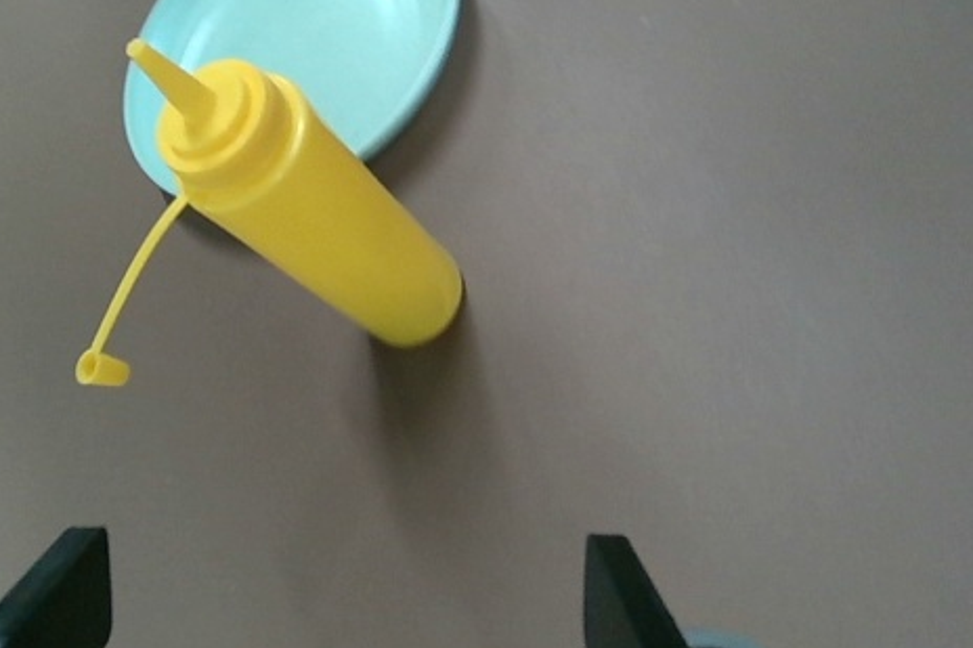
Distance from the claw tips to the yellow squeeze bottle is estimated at 10.9 cm.
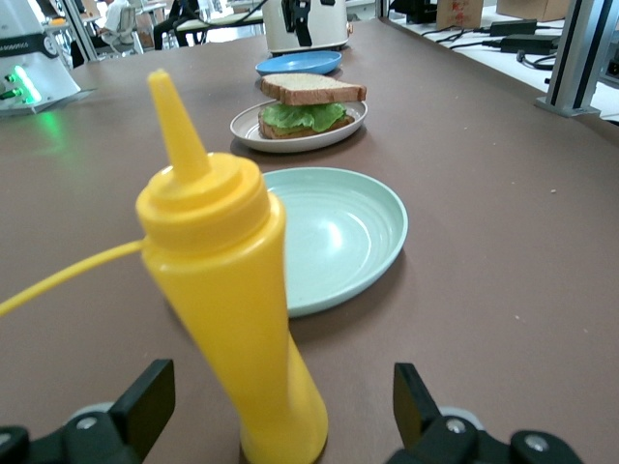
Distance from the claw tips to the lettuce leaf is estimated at 39.2 cm.
